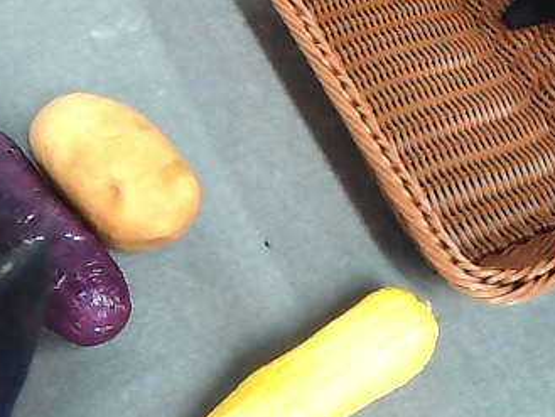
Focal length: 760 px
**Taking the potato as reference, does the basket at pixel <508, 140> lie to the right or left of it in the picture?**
Right.

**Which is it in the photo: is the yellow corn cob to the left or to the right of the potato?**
Right.

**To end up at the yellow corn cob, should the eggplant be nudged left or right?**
Right.

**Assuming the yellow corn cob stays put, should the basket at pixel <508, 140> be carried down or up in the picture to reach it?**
Down.

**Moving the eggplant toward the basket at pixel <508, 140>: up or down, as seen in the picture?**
Up.

